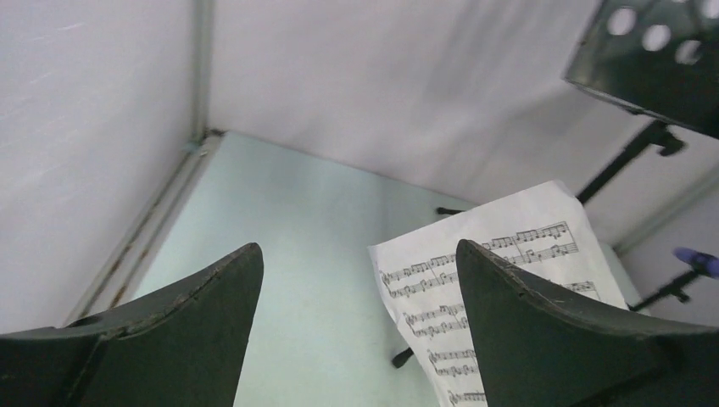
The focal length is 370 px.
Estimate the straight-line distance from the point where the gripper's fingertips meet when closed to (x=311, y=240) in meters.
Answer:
0.567

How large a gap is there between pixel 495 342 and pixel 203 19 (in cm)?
75.4

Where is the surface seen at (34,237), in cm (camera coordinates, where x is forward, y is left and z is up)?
(40.6, 36.8, -3.7)

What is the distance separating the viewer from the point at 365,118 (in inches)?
32.09

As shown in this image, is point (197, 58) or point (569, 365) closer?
point (569, 365)

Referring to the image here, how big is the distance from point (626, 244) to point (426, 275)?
1016 mm

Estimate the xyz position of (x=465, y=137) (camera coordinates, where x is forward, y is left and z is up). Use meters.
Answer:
(0.841, -0.239, 0.155)

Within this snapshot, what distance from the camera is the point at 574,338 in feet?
0.217

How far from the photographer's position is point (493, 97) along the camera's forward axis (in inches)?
30.25

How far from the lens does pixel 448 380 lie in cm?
31.9

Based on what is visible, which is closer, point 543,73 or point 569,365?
point 569,365

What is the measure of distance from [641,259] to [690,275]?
32.0 cm

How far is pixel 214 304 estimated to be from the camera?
100 millimetres

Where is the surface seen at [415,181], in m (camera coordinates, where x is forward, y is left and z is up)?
(0.935, -0.139, 0.059)

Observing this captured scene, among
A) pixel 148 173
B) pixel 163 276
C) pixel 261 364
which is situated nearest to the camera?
pixel 261 364

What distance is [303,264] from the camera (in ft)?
2.176

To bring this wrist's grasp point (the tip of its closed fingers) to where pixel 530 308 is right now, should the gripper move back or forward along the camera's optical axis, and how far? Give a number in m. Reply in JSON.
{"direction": "back", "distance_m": 0.066}

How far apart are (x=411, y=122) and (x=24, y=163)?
65.7 cm

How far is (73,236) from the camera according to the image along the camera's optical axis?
18.86 inches

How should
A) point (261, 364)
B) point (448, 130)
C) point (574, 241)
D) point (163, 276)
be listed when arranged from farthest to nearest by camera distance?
point (448, 130) > point (163, 276) > point (261, 364) > point (574, 241)

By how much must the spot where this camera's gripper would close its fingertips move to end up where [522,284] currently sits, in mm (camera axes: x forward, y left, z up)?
(-55, -43, -3)

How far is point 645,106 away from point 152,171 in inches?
29.11

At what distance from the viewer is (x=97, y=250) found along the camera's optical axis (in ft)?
1.824

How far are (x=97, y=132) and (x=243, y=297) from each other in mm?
477

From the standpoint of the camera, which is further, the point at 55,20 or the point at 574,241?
the point at 55,20

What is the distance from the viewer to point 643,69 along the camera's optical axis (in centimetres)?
33.9

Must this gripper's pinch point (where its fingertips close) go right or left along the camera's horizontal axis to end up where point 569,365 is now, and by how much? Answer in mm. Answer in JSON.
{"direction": "right", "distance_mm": 41}
